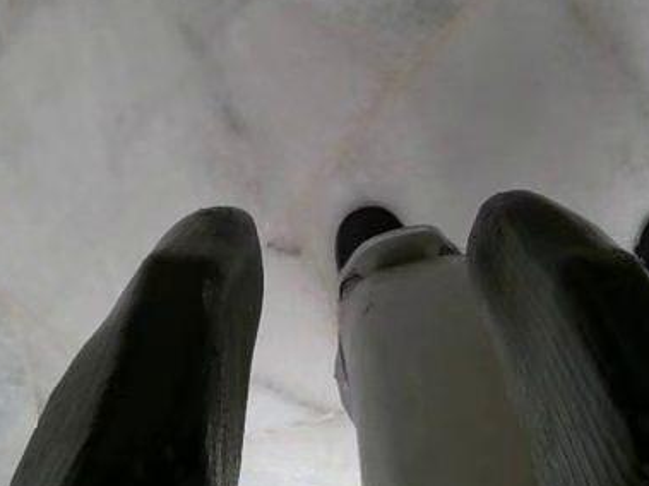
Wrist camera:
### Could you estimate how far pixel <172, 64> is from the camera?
63.4 centimeters

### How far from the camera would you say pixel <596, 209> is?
62.8 centimeters

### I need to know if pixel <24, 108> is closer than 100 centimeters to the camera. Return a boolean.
true

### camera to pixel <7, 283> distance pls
65.3 centimeters

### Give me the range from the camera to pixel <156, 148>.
64.0 centimeters

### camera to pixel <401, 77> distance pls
62.5 centimeters

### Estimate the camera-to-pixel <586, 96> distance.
62.2 centimeters

